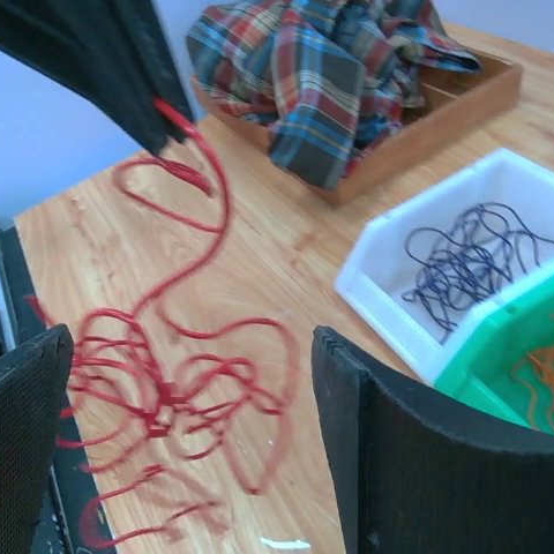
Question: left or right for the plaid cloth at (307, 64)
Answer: right

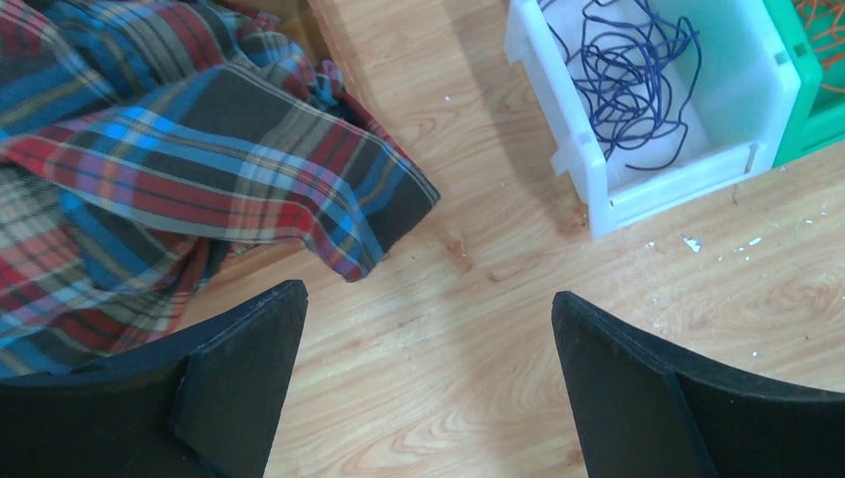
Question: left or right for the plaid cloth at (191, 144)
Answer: left

